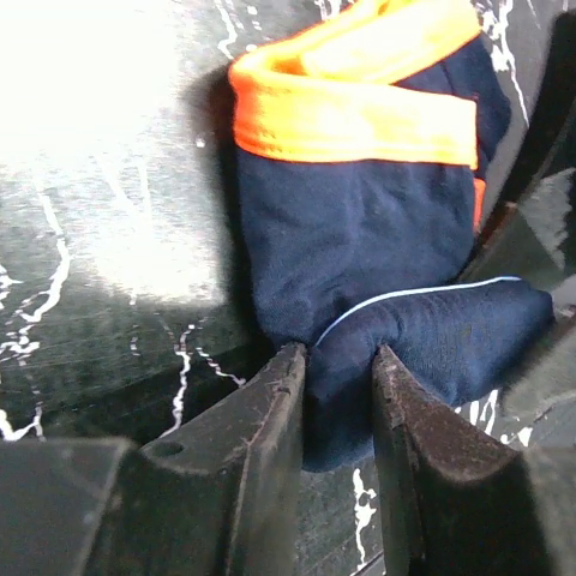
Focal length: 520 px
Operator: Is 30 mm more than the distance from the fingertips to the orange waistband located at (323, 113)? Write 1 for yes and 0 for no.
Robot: 0
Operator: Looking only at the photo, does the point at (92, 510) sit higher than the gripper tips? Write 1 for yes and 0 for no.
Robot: 0.
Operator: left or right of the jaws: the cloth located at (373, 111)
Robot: Right.
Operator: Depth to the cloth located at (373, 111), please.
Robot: 138 mm.
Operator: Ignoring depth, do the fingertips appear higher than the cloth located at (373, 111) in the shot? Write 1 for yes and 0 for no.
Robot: 0.
